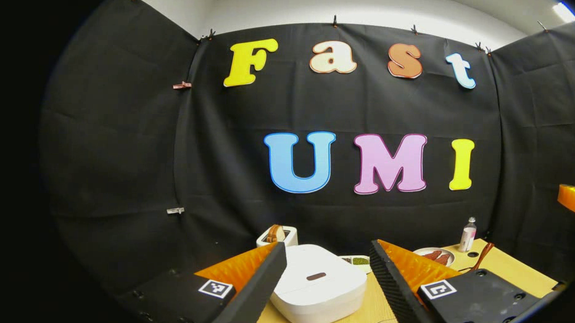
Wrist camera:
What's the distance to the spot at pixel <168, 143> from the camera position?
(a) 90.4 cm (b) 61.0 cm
(a)
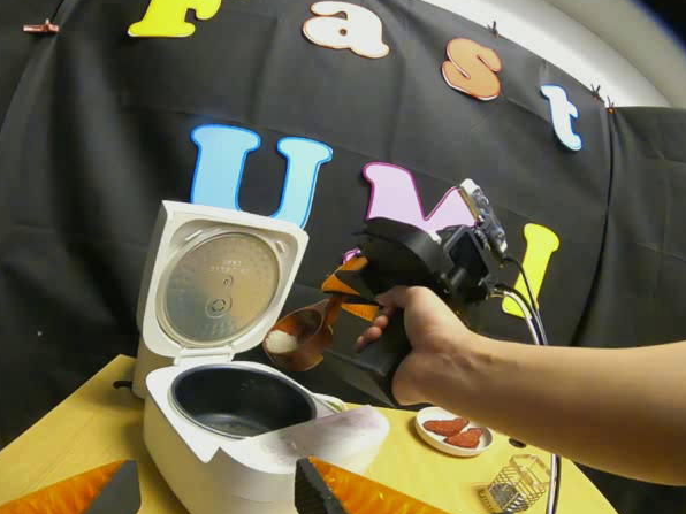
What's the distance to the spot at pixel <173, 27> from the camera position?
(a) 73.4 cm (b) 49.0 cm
(a)
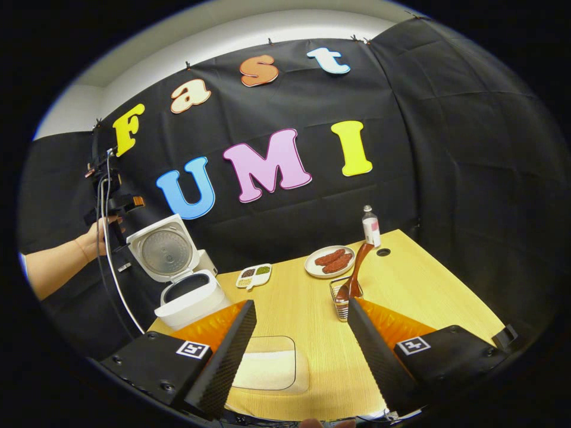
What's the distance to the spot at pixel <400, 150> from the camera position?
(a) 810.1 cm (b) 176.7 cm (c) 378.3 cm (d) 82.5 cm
(d)
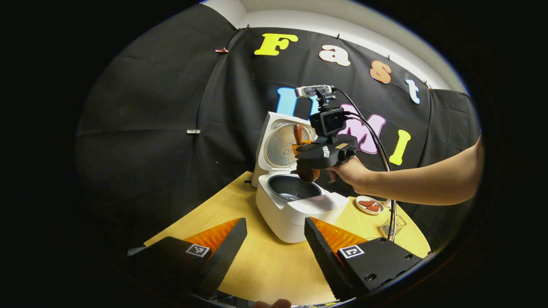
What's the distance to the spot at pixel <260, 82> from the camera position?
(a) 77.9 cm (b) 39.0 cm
(a)
